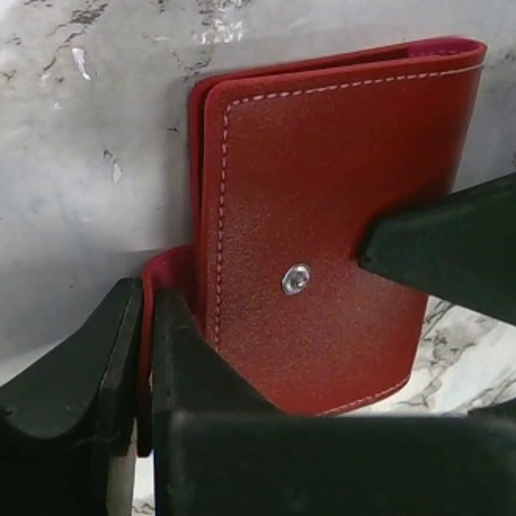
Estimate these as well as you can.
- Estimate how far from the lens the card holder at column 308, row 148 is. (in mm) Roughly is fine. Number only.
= 137
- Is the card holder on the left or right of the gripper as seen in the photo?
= right
